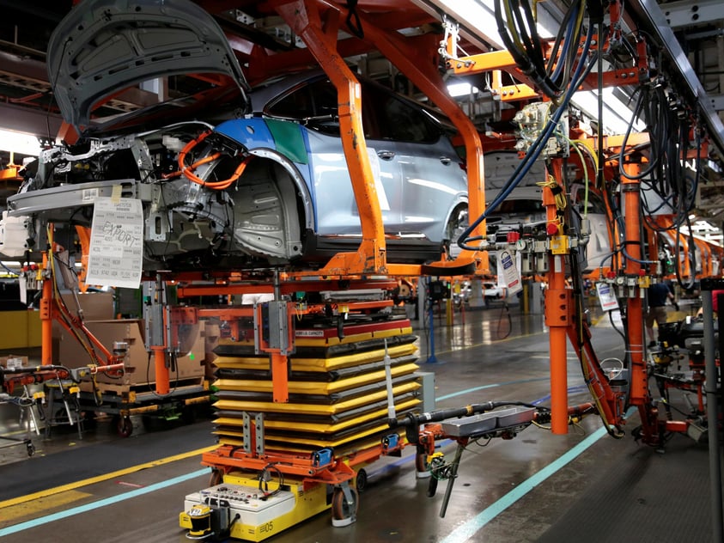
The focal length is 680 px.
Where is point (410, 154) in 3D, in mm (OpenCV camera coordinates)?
(354, -873, 5076)

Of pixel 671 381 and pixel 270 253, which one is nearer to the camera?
pixel 270 253

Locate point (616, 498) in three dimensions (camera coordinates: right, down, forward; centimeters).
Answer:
(170, 153, 466)

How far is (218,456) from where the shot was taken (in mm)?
4460

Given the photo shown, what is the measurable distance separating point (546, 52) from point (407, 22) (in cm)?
92

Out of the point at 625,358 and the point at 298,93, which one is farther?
the point at 625,358

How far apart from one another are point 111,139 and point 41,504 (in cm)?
263

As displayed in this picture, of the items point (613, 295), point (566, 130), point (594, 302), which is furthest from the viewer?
point (594, 302)

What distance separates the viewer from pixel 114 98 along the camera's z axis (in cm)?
548

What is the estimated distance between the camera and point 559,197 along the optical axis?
430cm

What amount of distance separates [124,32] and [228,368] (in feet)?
7.40

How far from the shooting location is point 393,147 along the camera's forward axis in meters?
4.95

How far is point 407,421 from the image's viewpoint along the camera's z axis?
4321 mm

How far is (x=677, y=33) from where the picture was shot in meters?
5.24

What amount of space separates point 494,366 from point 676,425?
6187 mm

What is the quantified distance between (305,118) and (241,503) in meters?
2.42

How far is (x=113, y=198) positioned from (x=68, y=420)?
4735 mm

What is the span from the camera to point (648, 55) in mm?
4277

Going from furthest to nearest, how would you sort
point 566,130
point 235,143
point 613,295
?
point 613,295, point 566,130, point 235,143

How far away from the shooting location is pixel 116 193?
3.58m

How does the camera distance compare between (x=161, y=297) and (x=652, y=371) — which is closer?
(x=161, y=297)

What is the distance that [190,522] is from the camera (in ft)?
13.0

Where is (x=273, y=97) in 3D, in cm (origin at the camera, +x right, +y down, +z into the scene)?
(-55, -108, 420)
